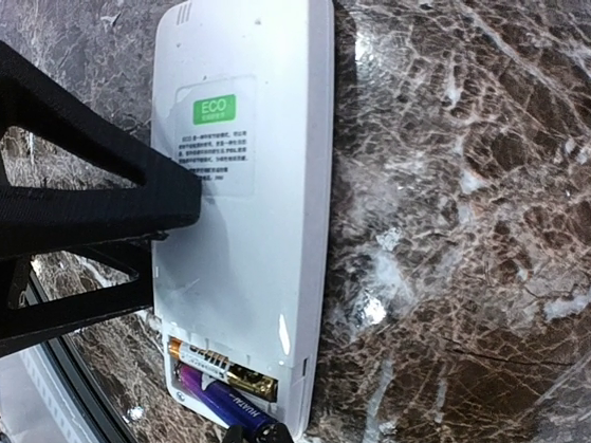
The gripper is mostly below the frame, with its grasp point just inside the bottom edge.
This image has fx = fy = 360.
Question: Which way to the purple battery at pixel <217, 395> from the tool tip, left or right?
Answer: Confirmed: left.

